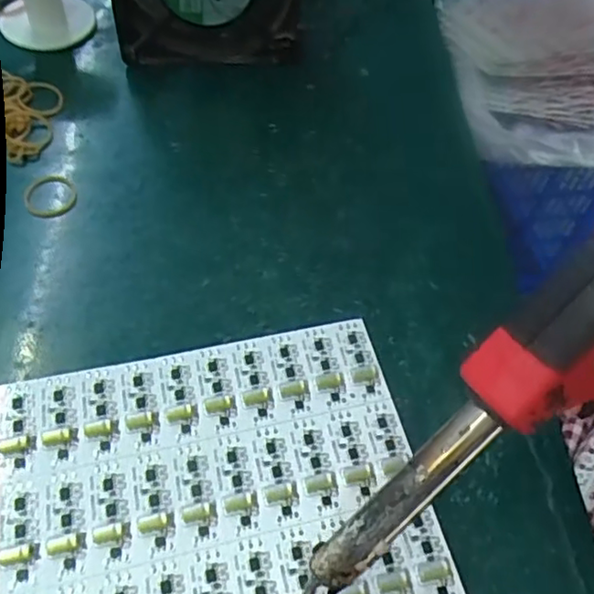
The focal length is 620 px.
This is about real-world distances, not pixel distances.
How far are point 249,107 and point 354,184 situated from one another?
0.305 feet

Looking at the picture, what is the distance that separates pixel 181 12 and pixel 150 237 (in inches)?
6.32

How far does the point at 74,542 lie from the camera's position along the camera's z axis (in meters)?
0.251

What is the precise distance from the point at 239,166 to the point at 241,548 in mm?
225

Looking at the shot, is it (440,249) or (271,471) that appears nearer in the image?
(271,471)

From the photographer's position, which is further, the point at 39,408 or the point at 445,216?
the point at 445,216

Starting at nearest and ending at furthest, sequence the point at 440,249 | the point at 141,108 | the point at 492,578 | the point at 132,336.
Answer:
the point at 492,578 → the point at 132,336 → the point at 440,249 → the point at 141,108

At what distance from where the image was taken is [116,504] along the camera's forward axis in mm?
266

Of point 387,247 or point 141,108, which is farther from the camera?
point 141,108

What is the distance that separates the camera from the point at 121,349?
1.016 feet

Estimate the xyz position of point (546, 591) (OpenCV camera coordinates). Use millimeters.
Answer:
(104, 123, 260)

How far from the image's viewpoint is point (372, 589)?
25.4 centimetres

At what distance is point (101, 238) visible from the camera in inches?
13.69

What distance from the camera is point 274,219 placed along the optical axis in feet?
1.189

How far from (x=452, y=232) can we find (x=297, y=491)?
0.180 metres

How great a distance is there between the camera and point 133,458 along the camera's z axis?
27.8cm

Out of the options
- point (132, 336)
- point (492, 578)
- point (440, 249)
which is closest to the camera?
point (492, 578)

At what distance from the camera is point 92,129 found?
0.402 m

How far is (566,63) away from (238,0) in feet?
2.471

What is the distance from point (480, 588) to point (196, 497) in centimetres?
12.5

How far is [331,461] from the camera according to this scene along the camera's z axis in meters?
0.284

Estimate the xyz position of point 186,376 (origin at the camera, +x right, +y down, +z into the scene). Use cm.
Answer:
(-5.3, 3.8, 30.2)

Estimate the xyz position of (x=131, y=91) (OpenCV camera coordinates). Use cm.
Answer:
(-11.3, -14.0, 42.5)
